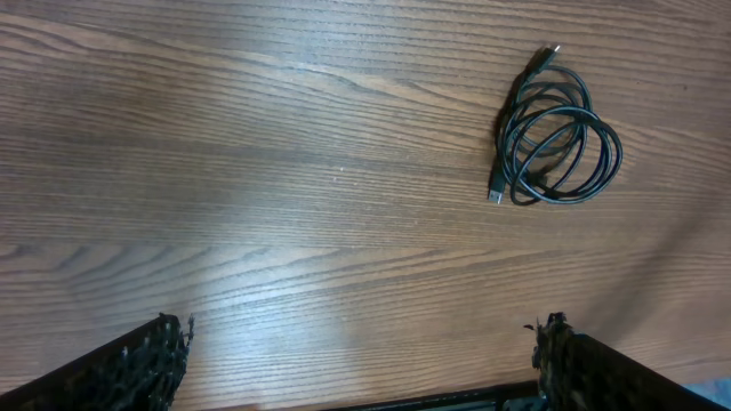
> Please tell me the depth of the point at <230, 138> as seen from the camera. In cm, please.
30.0
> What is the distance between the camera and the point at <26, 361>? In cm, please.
30.9
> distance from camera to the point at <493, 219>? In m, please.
0.410
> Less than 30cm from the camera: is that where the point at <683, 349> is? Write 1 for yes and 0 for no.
0
